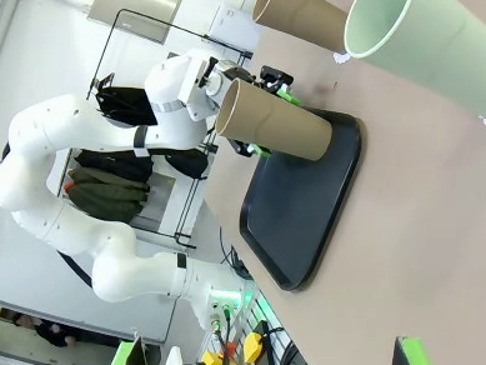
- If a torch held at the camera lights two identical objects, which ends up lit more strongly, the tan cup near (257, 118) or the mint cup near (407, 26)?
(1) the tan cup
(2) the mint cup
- 2
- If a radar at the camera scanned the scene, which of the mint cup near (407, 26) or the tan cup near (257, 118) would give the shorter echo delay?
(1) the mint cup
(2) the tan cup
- 1
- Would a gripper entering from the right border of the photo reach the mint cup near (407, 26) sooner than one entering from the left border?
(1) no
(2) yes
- 2
